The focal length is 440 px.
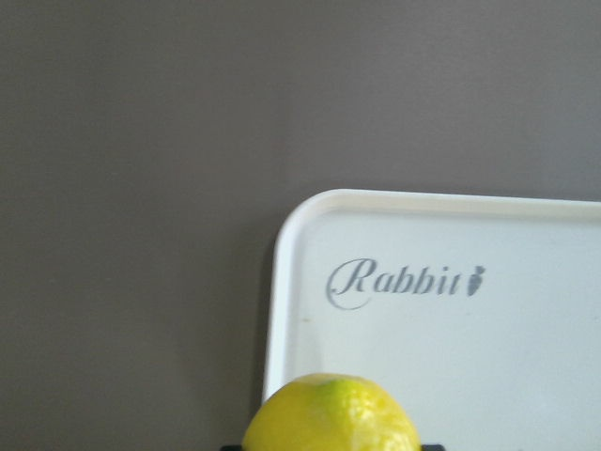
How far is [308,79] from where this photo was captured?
24.9 centimetres

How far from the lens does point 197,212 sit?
235 millimetres

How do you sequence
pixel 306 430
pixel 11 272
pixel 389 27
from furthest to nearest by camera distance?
1. pixel 389 27
2. pixel 11 272
3. pixel 306 430

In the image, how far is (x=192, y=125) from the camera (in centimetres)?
23.9

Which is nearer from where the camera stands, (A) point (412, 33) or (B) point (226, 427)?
(B) point (226, 427)

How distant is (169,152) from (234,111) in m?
0.042

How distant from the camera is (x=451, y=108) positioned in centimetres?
25.7

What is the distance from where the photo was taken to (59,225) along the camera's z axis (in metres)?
0.226

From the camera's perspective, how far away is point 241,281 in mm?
235

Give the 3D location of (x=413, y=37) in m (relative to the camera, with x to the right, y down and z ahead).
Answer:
(0.067, -0.113, 0.259)

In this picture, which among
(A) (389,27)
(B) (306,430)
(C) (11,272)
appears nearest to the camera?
(B) (306,430)

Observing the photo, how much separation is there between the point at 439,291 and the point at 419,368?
44mm

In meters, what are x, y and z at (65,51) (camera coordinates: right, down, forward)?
(-0.128, -0.096, 0.236)

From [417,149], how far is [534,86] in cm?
8.5

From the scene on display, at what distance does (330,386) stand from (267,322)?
10.9 cm

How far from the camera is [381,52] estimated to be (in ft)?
0.841

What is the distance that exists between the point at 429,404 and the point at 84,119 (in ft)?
0.788

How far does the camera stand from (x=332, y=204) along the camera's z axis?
0.786 feet

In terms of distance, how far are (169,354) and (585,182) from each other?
0.259 m

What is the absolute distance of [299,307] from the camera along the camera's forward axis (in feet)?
0.773

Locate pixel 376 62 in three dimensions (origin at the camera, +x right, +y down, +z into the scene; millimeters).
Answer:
(44, -97, 255)

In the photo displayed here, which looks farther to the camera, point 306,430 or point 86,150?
point 86,150

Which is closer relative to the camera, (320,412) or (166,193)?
(320,412)
